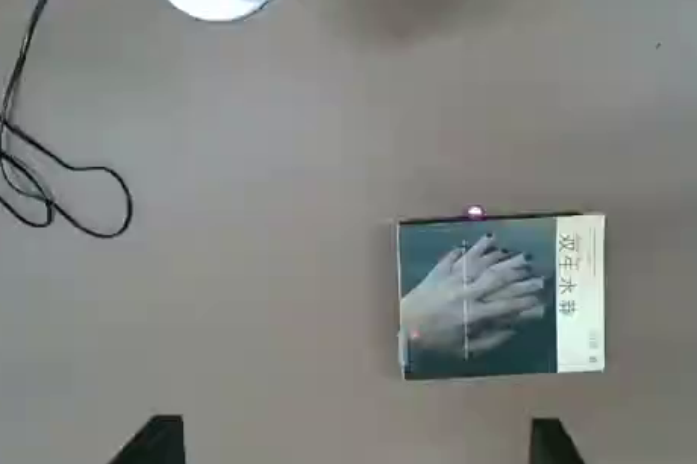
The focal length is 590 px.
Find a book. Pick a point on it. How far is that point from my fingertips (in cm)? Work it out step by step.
Where the fingertips would meet: pixel (361, 426), depth ≈ 15.6 cm
Book: pixel (502, 294), depth ≈ 59.7 cm
Ahead = object depth - fingertip depth = 59.7 - 15.6 = 44.1 cm
Right of the fingertips ≈ 12.0 cm
Down from the fingertips ≈ 0.9 cm
Total distance = √(ahead² + right² + down²) = √(44.1² + 12.0² + 0.9²) = 45.7 cm
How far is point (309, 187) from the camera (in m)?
0.61
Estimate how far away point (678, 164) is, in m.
0.59
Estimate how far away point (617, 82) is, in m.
0.58
